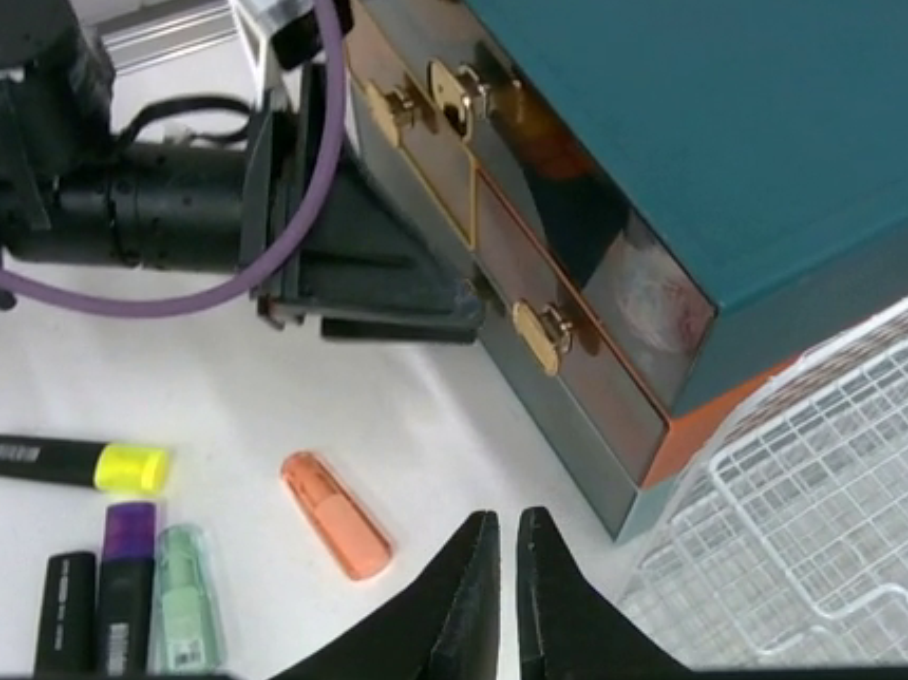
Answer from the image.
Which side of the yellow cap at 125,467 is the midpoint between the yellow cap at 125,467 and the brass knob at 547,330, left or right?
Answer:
right
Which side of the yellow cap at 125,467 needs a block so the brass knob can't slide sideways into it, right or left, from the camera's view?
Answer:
right
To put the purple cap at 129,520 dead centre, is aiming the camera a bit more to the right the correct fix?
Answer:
no
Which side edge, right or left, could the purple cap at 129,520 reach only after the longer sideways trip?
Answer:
right
